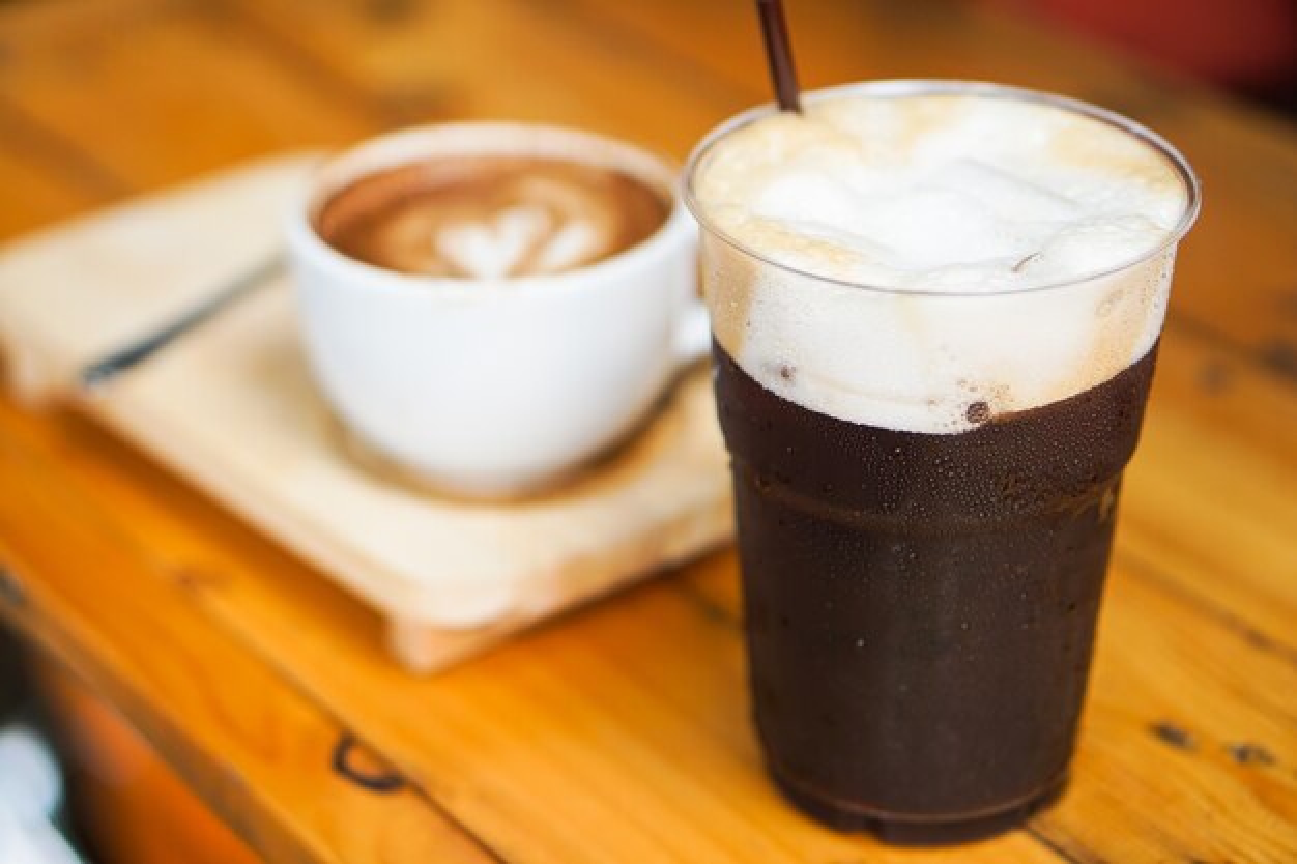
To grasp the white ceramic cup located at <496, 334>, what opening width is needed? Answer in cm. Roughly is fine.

I'd say 9 cm.

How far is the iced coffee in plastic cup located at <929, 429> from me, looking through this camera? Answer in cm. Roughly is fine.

Close to 47 cm.

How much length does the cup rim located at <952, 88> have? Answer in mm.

Estimated 102 mm.

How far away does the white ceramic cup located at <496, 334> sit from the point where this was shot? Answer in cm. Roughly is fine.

Around 58 cm.

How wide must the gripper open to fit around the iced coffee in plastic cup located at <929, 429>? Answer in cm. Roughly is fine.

8 cm, roughly.

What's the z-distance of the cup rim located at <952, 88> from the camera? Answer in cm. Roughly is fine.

Maybe 53 cm.

